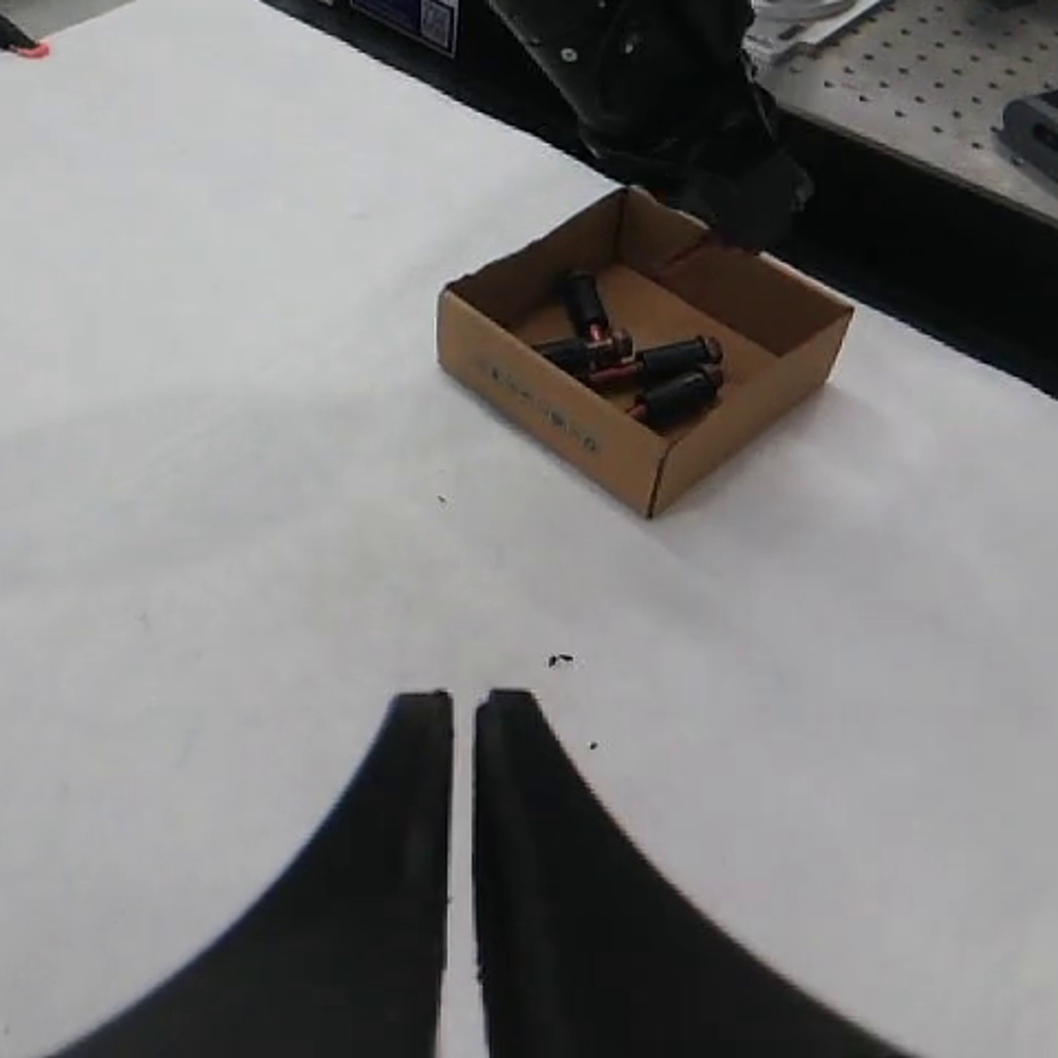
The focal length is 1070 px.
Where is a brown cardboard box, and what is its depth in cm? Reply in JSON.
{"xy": [671, 287], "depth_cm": 62.1}
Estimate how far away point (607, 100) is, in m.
0.415
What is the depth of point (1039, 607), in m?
0.484
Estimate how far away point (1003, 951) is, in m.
0.385
